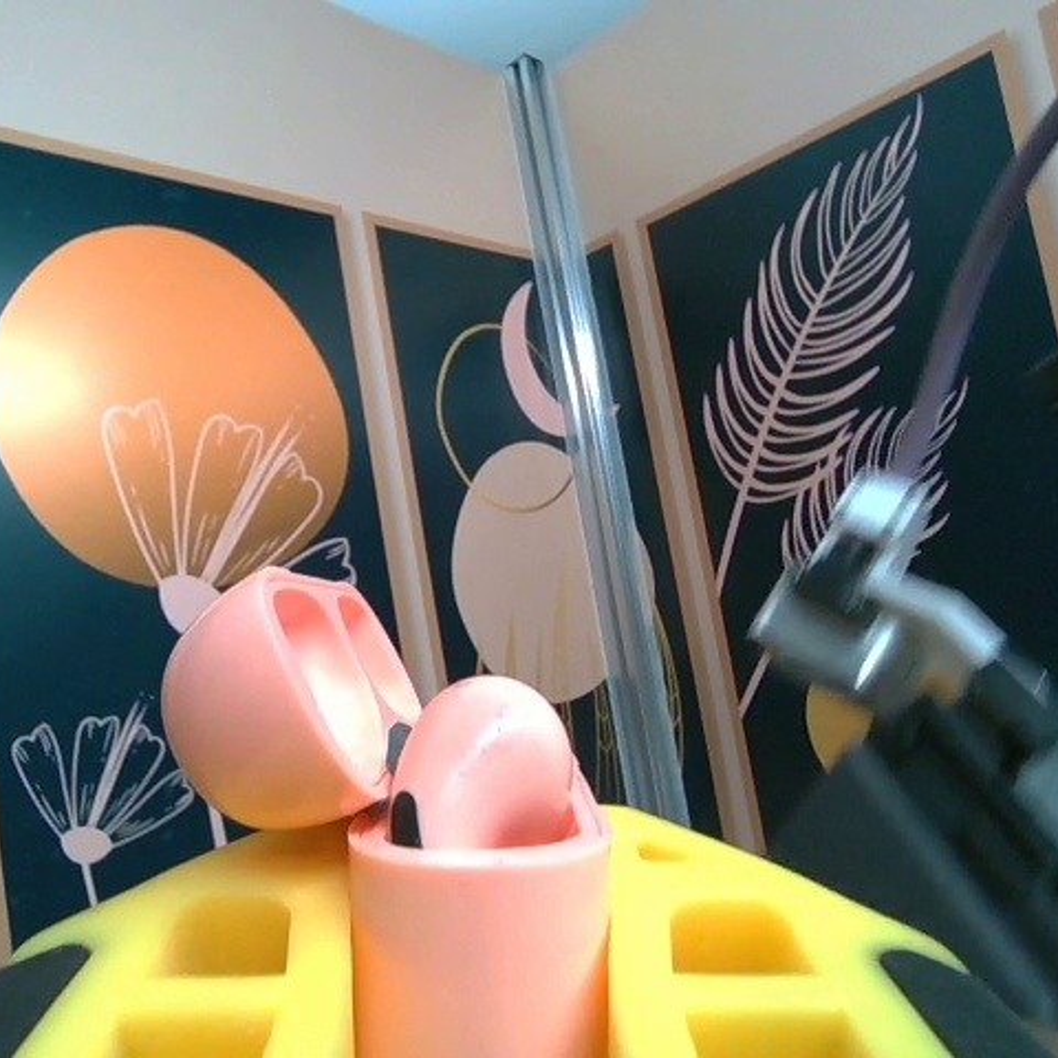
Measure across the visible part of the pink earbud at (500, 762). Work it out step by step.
Actual span ≈ 1.6 cm
Opposite edges: (398, 770), (574, 757)
Span in pixels = √((574 − 398)² + (770 − 757)²) = 176 px
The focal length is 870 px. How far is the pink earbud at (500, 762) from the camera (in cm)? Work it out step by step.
Depth = focal length × actual span ÷ span in pixels = 870 × 1.6 ÷ 176 = 7.9 cm
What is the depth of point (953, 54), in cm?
65.1
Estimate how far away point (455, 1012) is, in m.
0.066
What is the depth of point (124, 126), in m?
0.617
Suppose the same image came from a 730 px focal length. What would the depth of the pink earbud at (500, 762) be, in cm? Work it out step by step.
Depth = focal length × actual span ÷ span in pixels = 730 × 1.6 ÷ 176 = 6.6 cm
